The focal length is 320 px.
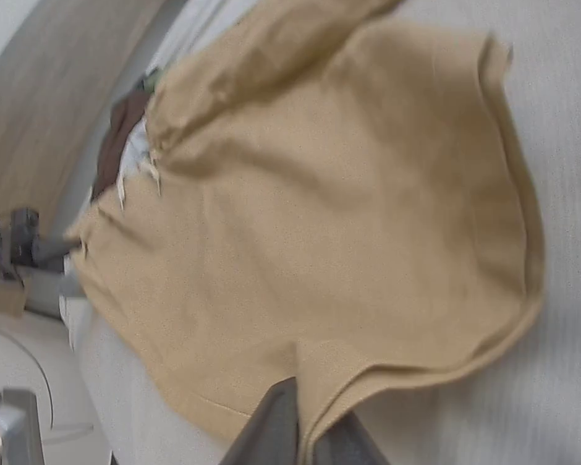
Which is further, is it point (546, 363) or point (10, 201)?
point (10, 201)

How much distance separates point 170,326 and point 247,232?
0.096 m

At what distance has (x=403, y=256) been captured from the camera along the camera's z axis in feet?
0.411

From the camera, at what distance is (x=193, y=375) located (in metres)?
0.185

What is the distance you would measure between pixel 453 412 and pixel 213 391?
12.5cm

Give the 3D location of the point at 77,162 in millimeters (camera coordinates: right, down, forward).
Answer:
(-680, -213, 895)

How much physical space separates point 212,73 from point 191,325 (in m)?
0.220

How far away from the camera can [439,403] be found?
0.096 metres

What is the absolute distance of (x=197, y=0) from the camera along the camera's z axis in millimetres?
870

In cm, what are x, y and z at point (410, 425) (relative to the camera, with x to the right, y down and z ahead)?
(4.2, 7.0, 10.1)

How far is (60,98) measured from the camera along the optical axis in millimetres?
836

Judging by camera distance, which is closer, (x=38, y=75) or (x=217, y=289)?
(x=217, y=289)

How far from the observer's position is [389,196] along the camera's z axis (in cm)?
13.8

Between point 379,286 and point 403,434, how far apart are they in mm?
58

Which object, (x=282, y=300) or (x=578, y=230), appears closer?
(x=578, y=230)

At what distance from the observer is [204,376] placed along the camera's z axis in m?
0.177

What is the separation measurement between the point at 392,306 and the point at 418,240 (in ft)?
0.092

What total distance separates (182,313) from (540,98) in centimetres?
24.1

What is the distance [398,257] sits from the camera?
5.00 inches

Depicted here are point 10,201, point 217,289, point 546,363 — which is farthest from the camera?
point 10,201

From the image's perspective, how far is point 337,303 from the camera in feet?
0.458

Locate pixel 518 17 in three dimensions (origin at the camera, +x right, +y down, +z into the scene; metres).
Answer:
(0.110, -0.102, 0.112)

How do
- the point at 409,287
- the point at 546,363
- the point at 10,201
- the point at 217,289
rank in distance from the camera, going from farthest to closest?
the point at 10,201, the point at 217,289, the point at 409,287, the point at 546,363
